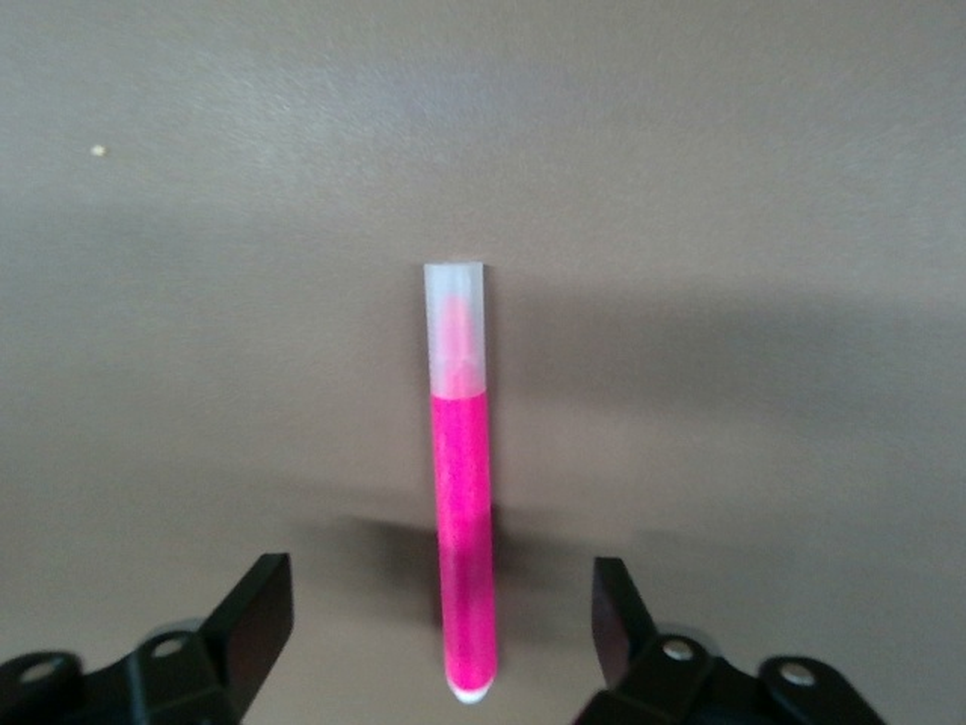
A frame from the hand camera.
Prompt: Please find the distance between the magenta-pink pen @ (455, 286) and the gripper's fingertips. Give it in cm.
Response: 8.1

